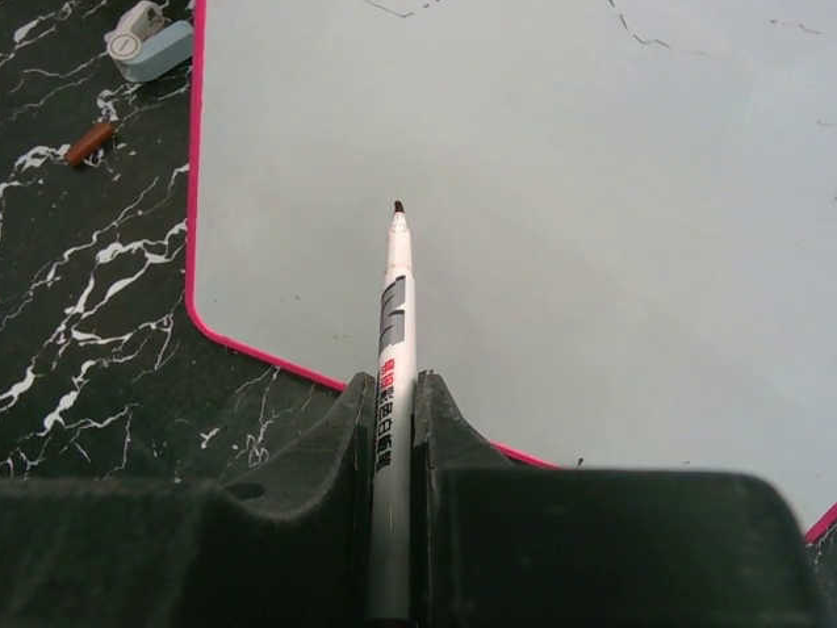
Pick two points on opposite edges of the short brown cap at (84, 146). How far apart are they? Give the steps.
True span ≈ 4.5 cm
Endpoints: (66, 162), (111, 124)
Span in pixels = √((111 - 66)² + (162 - 124)²) = 59 px
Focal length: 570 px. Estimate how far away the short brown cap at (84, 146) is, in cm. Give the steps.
Depth = focal length · true span / span in pixels = 570 · 4.5 / 59 = 43.5 cm
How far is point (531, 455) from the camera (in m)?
0.36
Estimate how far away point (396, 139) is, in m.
0.29
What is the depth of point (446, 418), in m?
0.11
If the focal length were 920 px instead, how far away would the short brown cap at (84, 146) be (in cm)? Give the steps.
Depth = focal length · true span / span in pixels = 920 · 4.5 / 59 = 70.2 cm
